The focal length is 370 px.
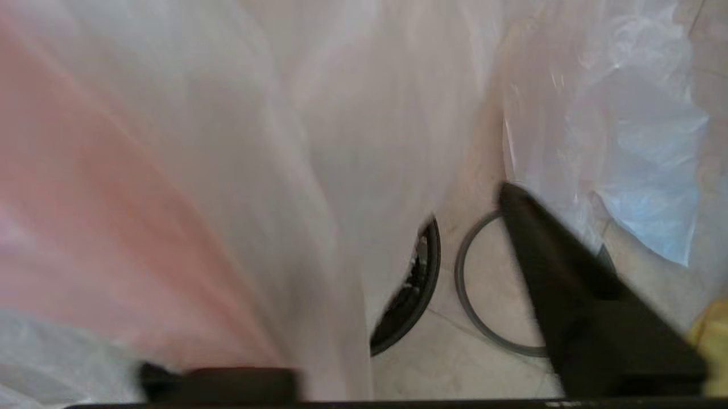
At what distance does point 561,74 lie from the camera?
0.447 m

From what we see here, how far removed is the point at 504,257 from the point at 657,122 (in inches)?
11.57

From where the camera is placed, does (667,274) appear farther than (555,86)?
Yes

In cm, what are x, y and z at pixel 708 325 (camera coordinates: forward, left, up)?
(53.6, -50.9, -17.6)

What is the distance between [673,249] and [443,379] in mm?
414

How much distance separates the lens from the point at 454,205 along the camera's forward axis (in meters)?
0.671

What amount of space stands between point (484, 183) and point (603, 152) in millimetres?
203

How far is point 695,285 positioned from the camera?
23.06 inches

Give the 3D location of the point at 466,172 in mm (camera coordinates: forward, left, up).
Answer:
(679, -188, 63)

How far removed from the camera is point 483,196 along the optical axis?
0.666 metres

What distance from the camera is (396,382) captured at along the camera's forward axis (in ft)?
2.049

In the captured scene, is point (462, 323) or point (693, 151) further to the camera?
point (462, 323)

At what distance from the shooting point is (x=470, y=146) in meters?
0.676

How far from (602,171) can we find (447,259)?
0.907 ft

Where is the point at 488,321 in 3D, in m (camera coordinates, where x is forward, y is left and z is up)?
(0.623, -0.210, -0.196)

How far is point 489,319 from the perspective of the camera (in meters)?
0.623

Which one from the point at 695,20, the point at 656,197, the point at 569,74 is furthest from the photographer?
the point at 695,20

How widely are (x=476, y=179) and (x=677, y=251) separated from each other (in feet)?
1.057

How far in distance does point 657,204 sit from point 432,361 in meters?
0.427

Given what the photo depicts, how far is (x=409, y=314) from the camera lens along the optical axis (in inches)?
15.73

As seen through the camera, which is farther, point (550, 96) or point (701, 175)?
point (701, 175)

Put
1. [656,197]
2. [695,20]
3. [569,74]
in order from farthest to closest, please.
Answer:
1. [695,20]
2. [656,197]
3. [569,74]

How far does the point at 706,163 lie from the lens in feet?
2.021
